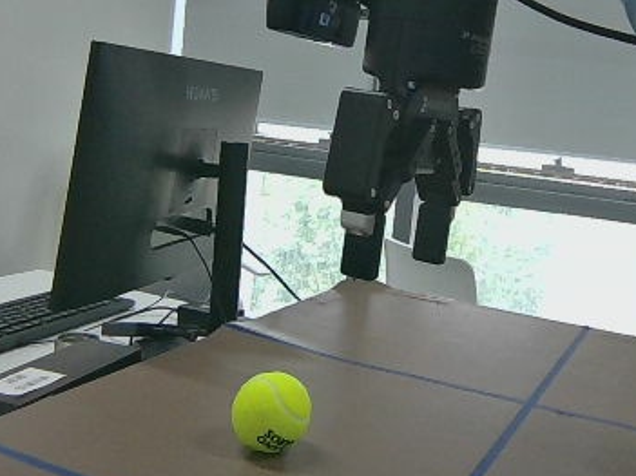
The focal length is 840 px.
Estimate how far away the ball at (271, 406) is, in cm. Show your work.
True span ≈ 6.7 cm
Edges: (271, 371), (271, 453)
Span in the image = 453 - 371 = 82 px
Distance from the camera = focal length * true span / span in the image = 840 * 6.7 / 82 = 68.6 cm
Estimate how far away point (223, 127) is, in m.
1.309
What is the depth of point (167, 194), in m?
1.163
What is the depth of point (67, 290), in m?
0.973
